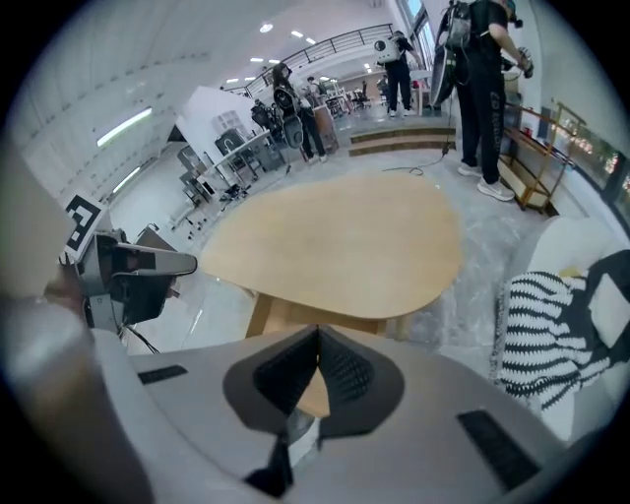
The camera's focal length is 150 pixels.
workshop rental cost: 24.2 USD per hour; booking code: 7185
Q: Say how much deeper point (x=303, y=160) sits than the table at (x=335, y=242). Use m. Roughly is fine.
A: 2.1 m.
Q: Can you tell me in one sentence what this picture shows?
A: A fisheye view over a gripper's dark jaws shows a light wooden table in a bright, open indoor space, with several people standing in the background, some wearing backpack-like gear.
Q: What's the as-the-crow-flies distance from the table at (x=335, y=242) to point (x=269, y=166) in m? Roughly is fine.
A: 3.5 m.
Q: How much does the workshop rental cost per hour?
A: 24.2 USD
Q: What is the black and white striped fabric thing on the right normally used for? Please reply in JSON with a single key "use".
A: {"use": "covering a seat or keeping someone warm, like a throw blanket"}
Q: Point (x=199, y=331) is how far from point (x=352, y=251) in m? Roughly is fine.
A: 1.3 m.
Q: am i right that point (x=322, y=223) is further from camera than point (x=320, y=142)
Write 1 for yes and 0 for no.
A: 0
